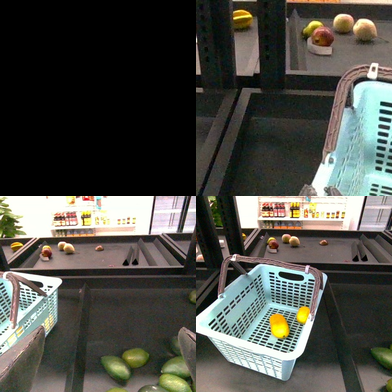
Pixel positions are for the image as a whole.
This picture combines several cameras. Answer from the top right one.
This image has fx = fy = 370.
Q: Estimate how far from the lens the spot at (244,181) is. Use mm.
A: 707 mm.
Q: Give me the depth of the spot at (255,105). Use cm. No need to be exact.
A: 92 cm.
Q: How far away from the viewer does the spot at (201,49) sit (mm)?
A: 867 mm.
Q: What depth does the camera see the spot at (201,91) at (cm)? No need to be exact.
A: 90 cm.
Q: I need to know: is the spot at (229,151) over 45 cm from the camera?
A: Yes.
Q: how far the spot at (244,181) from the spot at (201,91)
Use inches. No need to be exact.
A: 11 in.
